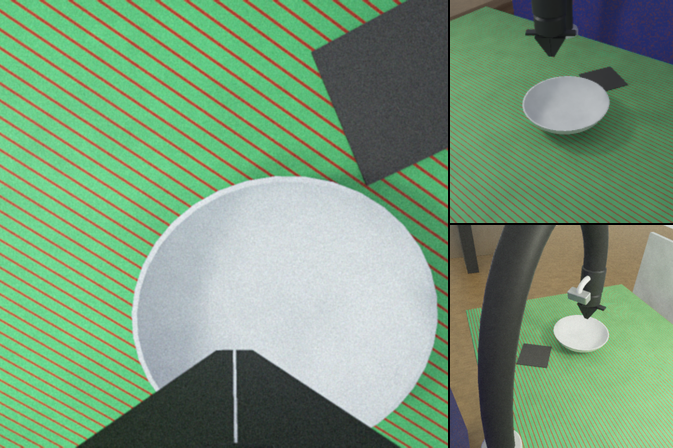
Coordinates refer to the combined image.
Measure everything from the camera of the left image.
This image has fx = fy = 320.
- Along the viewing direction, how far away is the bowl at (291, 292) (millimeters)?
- 244 mm
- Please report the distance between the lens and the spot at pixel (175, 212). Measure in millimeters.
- 239 mm
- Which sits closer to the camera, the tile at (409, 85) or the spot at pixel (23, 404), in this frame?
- the tile at (409, 85)
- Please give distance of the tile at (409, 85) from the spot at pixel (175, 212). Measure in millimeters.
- 180 mm
